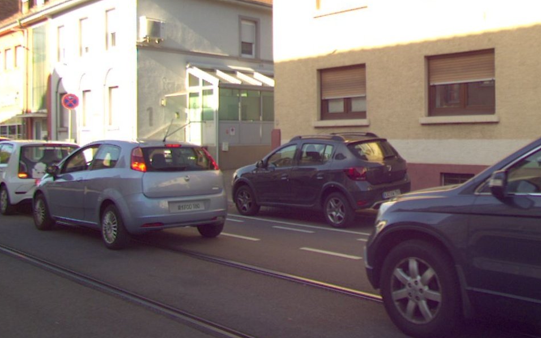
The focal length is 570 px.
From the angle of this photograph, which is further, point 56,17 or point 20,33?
point 20,33

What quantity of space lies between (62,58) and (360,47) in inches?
784

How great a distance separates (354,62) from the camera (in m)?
14.2

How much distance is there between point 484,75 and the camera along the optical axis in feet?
37.8

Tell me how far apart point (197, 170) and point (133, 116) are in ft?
52.4

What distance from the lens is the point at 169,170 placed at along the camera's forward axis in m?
8.05

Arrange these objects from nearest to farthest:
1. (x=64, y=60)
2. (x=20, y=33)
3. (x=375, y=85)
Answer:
(x=375, y=85) → (x=64, y=60) → (x=20, y=33)

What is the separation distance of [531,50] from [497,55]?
2.46 ft

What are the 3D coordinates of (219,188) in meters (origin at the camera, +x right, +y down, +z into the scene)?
(-0.71, 0.26, 8.47)

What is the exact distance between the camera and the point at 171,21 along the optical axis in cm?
2413

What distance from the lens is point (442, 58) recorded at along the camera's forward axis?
40.4 feet

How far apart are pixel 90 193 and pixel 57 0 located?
82.8 ft

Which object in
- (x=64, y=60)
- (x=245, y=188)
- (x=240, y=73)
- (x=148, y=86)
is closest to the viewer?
(x=245, y=188)

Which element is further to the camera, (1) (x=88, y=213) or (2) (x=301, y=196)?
(2) (x=301, y=196)

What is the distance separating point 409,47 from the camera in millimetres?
12812

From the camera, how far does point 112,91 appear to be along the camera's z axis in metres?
25.5

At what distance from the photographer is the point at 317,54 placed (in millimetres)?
15231

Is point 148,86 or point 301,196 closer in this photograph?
point 301,196

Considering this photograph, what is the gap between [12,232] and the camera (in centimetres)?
970

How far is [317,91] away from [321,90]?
0.11 meters

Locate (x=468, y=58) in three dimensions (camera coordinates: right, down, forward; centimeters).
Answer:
(433, -234, 1180)

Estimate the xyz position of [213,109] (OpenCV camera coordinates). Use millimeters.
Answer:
(-2200, -2322, 23123)

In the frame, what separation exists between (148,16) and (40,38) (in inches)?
387
